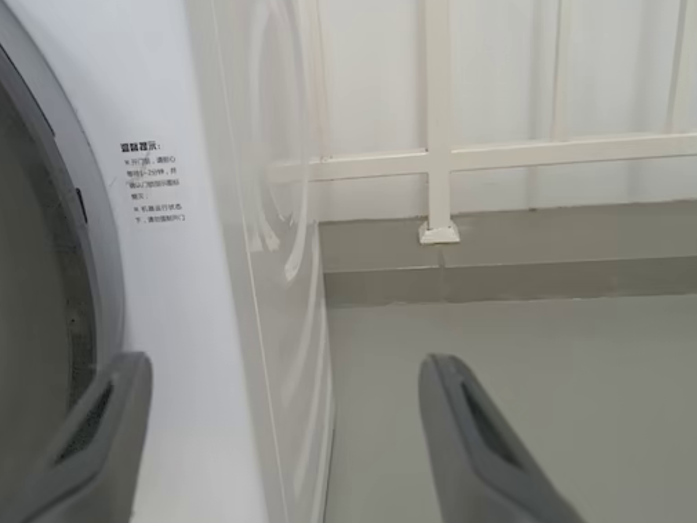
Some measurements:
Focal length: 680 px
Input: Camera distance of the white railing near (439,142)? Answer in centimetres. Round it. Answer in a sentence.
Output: The camera is separated from the white railing near (439,142) by 137 cm.
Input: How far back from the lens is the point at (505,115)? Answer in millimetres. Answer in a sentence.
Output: Looking through the camera, the point at (505,115) is about 1471 mm away.
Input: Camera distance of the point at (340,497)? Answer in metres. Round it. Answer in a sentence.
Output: The point at (340,497) appears at a camera distance of 0.84 m.
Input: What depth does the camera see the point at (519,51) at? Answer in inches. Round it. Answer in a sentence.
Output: In this image, the depth of the point at (519,51) is roughly 56 in.
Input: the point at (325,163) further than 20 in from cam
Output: yes
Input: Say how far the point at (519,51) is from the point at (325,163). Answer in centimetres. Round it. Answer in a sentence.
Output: The point at (519,51) and the point at (325,163) are 44 cm apart.
